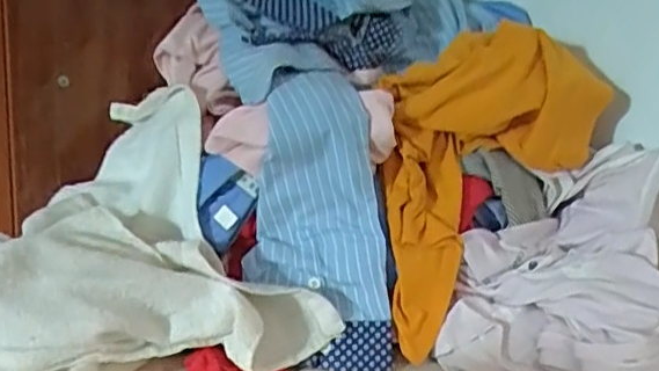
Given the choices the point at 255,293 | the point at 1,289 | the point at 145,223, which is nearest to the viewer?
the point at 1,289

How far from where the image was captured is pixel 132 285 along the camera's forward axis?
1.775 feet

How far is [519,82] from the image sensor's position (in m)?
0.668

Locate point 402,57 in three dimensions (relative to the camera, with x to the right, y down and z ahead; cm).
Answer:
(7.9, -13.8, 72.5)

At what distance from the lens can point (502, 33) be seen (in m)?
0.688

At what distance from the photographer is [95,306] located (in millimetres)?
525

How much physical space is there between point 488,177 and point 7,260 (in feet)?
1.450

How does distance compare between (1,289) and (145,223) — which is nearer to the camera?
(1,289)

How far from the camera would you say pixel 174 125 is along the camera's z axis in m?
0.649

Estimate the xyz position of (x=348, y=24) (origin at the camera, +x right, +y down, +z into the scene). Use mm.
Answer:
(19, -163, 685)

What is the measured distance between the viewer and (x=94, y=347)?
0.524 meters

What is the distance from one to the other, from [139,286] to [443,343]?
0.267 metres

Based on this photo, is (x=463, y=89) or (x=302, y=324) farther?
(x=463, y=89)

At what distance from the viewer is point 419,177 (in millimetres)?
640

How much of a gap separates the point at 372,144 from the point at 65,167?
434 mm

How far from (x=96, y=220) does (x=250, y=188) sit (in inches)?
5.39

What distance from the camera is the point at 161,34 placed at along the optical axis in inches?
28.75

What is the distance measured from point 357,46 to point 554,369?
359mm

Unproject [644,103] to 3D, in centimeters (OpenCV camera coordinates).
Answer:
(34.8, -9.0, 73.7)

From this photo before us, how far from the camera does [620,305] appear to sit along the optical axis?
1.873 ft

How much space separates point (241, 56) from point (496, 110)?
25.9 cm

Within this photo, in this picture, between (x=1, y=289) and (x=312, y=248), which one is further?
(x=312, y=248)

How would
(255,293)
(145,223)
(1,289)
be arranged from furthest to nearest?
(145,223) > (255,293) > (1,289)
